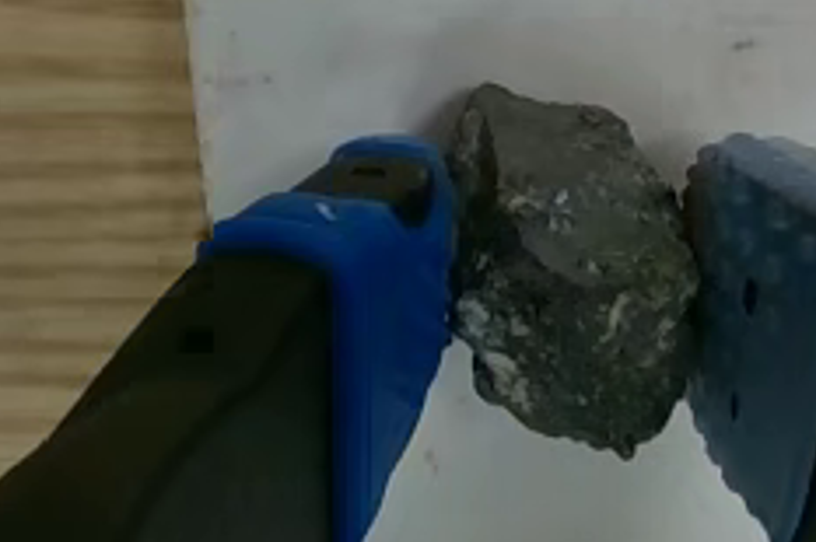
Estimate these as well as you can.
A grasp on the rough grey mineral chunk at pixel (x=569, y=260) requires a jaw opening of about 0.023 m.
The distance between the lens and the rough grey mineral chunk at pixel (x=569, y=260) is 0.128 m.
